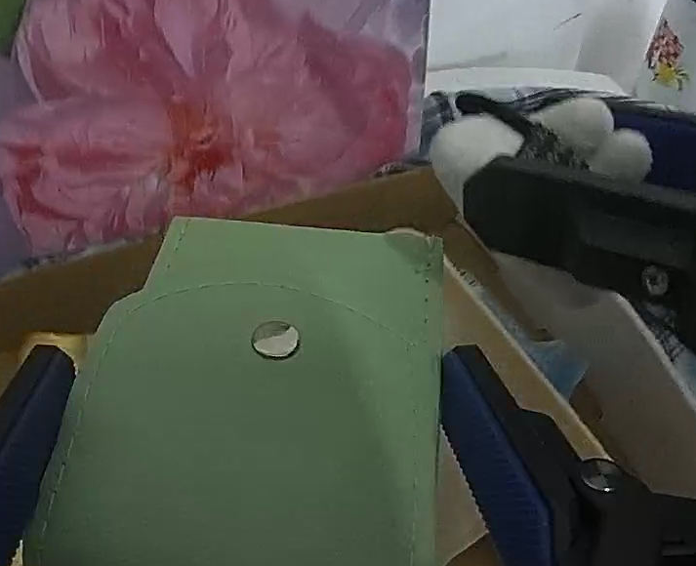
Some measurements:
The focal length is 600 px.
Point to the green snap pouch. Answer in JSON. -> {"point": [258, 464]}
